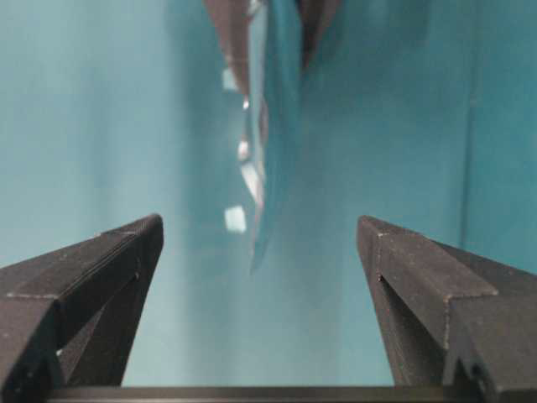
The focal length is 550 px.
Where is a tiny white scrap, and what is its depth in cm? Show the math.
Location: (237, 218)
Opposite edges: (235, 206), (235, 232)
Apparent size = 232 - 206 = 26 px
Real size ≈ 1.7 cm
Depth = focal length × real size / apparent size = 550 × 1.7 / 26 = 36.0 cm
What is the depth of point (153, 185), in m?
0.351
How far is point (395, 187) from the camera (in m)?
0.364
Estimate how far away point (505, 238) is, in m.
0.378
